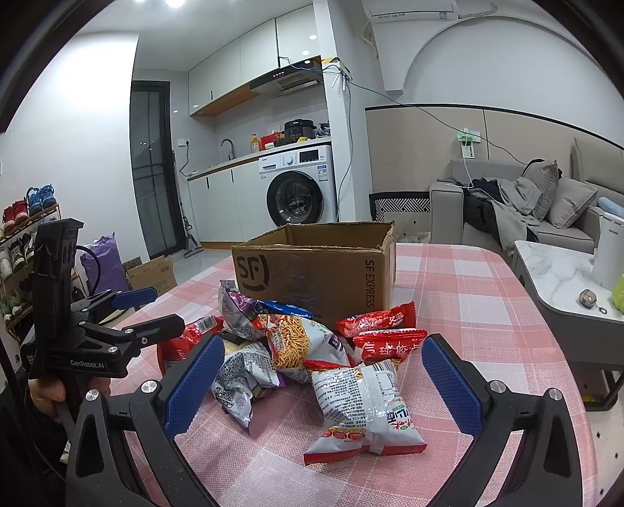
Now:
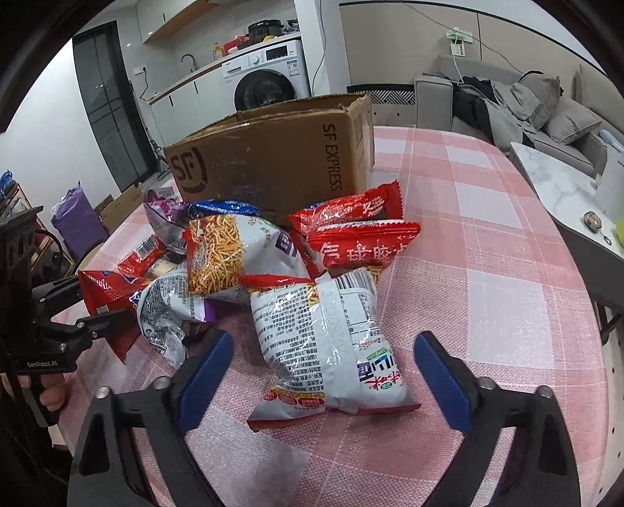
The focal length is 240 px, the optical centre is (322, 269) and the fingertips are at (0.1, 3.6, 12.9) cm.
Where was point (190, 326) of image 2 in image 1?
[260, 389]
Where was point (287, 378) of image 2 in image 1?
[342, 420]
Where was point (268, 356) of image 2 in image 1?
[327, 409]
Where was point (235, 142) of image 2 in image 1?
[298, 261]
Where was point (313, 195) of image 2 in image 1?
[353, 308]
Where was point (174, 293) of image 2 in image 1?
[255, 364]
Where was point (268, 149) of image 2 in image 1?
[323, 271]
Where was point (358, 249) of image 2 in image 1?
[387, 347]
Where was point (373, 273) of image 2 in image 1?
[394, 363]
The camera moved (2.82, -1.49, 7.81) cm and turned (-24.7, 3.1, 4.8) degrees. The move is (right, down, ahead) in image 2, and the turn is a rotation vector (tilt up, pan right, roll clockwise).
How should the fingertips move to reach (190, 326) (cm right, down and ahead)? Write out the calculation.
Match in image 1: (260, 389)
Lens distortion: too large to triangulate
Depth ≈ 14.7 cm
Right of the camera ≈ -9.3 cm
Down from the camera ≈ 4.0 cm
Offset = (right, down, depth) - fingertips = (-9.3, 4.0, 14.7) - (0.1, 3.6, 12.9) = (-9.4, 0.4, 1.8) cm
Between the fingers? no
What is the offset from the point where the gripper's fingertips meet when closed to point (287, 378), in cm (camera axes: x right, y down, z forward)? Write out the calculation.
Match in image 1: (342, 420)
Lens distortion: too large to triangulate
Depth ≈ 10.5 cm
Right of the camera ≈ -1.7 cm
Down from the camera ≈ 5.2 cm
Offset = (right, down, depth) - fingertips = (-1.7, 5.2, 10.5) - (0.1, 3.6, 12.9) = (-1.8, 1.6, -2.4) cm
Between the fingers? maybe
